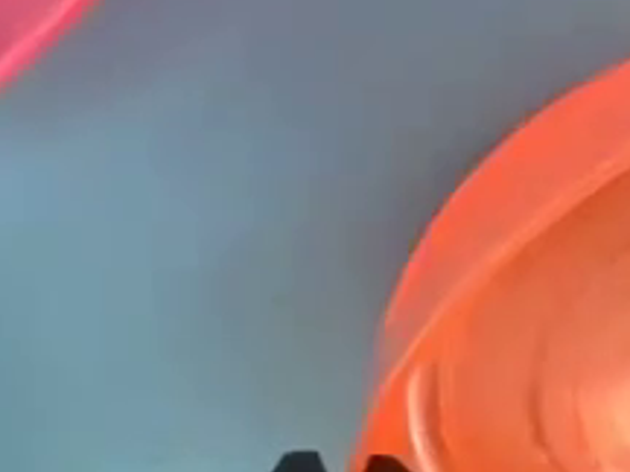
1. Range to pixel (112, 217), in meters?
0.131 m
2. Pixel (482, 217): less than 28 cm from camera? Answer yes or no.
Yes
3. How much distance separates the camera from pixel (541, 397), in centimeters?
13.6 cm
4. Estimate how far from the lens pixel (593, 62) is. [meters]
0.120 m
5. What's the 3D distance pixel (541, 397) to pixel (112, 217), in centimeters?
6.6 cm
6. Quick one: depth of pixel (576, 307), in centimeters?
13.2 cm
